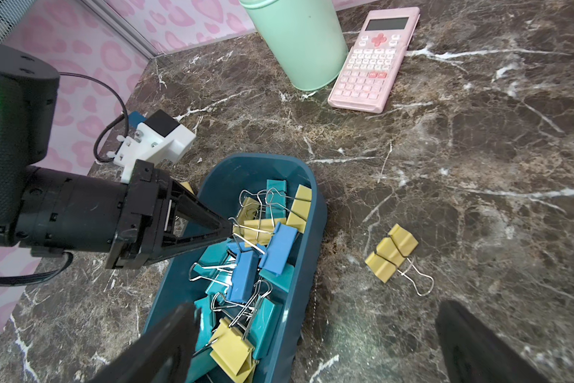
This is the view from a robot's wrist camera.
> Relative to the gripper, is the yellow clip located at (402, 236) on the left?
no
> how far do the fingers have to go forward to get to the yellow clip located at (402, 236)
Answer in a sentence.
For the fingertips to be even with the yellow clip located at (402, 236), the arm must advance 13.0cm.
